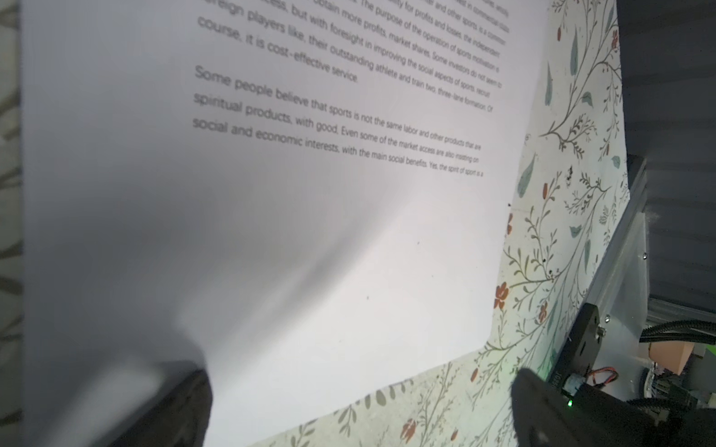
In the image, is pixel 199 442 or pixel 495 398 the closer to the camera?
pixel 199 442

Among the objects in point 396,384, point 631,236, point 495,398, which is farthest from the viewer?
point 631,236

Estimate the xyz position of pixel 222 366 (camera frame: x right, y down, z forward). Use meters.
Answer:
(-0.044, 0.043, 0.102)

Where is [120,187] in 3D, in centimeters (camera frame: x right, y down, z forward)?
(-6.1, -0.9, 7.9)

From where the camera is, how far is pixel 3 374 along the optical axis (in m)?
0.072

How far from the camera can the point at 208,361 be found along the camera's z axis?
99 millimetres

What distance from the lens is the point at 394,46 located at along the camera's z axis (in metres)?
0.123

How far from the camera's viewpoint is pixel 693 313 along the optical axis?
485 millimetres

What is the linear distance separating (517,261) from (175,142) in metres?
0.213

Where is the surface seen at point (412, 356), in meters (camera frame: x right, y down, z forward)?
(0.029, 0.064, 0.161)

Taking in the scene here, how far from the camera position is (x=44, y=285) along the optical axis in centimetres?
7.3

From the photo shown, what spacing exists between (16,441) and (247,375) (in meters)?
0.054

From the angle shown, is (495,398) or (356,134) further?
(495,398)

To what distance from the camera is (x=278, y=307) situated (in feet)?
0.363

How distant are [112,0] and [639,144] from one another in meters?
0.526

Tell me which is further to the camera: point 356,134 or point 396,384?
point 396,384

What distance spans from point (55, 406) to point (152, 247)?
0.042m

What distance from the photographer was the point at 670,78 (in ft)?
1.059

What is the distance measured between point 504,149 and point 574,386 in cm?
23.2

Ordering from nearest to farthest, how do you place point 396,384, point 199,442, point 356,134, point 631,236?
point 199,442 → point 356,134 → point 396,384 → point 631,236

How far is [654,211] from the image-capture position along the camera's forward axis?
42.9 cm

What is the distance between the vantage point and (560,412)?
7.6 cm

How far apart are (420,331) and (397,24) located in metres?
0.135
